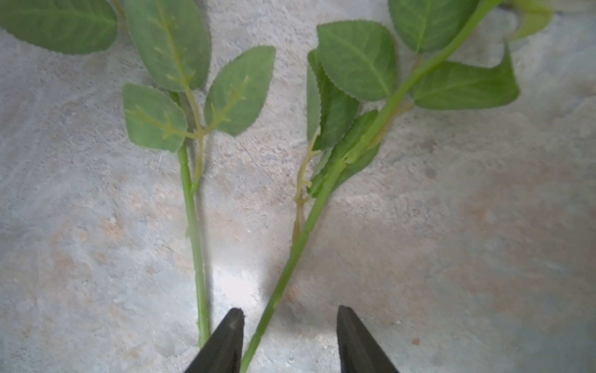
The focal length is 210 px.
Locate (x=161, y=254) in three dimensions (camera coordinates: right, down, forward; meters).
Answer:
(-0.080, 0.035, 0.130)

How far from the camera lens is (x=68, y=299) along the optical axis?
0.453ft

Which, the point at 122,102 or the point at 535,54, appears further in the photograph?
the point at 122,102

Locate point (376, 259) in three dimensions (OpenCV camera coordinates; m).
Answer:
(0.047, 0.034, 0.115)

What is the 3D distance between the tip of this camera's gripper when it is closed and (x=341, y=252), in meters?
0.040

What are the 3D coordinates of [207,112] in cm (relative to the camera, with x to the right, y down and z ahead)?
(-5.0, -4.5, 12.6)

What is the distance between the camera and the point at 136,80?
0.433ft

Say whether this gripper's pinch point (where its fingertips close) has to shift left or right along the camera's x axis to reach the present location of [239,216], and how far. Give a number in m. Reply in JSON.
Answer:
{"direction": "left", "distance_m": 0.031}

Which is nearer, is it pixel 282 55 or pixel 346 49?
pixel 346 49

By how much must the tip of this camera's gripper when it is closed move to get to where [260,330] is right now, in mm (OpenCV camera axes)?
(-18, 22, 24)

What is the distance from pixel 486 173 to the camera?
109 mm

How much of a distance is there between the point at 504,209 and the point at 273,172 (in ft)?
0.402

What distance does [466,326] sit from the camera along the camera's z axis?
10.9 centimetres

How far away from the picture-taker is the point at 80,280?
0.137 m

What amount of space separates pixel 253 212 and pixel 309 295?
0.054m

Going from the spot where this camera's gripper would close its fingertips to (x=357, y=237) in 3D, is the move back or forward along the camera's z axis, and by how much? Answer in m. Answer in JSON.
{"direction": "forward", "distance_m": 0.021}

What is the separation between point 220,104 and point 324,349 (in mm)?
144

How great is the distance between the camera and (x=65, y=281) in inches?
5.44

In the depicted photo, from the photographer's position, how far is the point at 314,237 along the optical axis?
119 mm

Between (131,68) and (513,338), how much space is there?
0.260 meters

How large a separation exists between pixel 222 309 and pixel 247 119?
0.106m

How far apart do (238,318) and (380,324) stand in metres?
0.078

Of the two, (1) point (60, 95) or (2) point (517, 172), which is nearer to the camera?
(2) point (517, 172)

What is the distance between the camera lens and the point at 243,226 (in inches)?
4.85

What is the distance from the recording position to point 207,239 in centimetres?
12.6
